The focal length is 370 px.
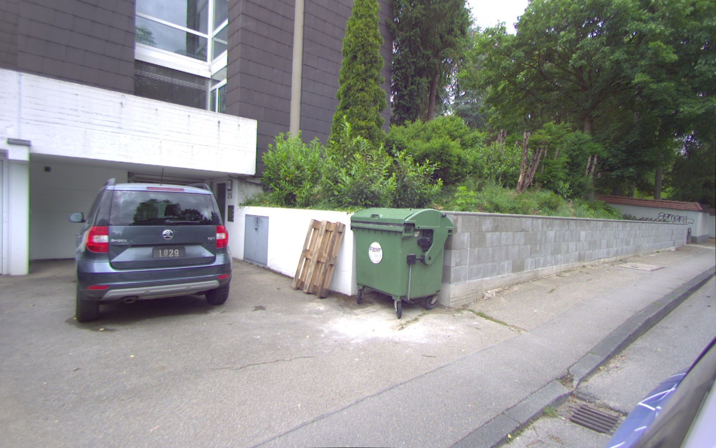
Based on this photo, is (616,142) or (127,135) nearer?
(127,135)

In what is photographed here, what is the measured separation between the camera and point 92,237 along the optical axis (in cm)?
426

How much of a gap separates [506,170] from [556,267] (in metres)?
6.53

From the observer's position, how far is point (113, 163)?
798 cm

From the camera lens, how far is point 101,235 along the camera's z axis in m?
4.18

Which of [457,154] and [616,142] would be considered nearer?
[457,154]

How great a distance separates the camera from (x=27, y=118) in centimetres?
648

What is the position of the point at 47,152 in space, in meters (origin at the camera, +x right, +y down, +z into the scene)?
(-5.52, -1.16, 6.67)

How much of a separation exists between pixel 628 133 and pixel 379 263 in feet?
64.7

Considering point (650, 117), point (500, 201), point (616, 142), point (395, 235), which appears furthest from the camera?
point (650, 117)

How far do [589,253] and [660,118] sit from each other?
13996 mm

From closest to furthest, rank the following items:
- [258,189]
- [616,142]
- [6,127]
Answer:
[6,127] < [258,189] < [616,142]

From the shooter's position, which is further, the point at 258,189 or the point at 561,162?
the point at 561,162

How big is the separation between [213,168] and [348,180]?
12.4 ft

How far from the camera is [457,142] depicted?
28.9 feet

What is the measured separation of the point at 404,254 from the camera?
4963 millimetres

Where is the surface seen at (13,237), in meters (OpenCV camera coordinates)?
(-6.25, 0.31, 6.82)

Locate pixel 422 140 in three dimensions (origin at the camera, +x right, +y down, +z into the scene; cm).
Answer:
(175, -193, 937)

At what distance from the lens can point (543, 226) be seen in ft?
25.1

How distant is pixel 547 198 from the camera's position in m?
11.7

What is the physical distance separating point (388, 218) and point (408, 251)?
52 cm

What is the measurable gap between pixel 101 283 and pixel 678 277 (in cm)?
1105

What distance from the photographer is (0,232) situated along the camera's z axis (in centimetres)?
674
